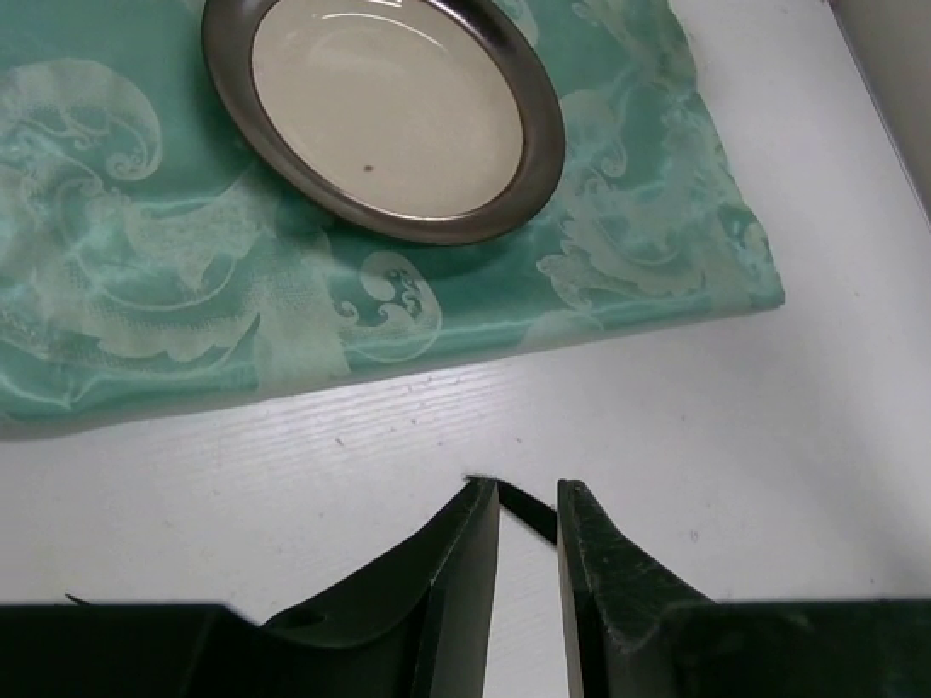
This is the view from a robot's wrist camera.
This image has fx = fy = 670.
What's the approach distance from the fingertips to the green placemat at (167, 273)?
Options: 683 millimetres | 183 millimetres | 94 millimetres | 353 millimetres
183 millimetres
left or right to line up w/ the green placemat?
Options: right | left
left
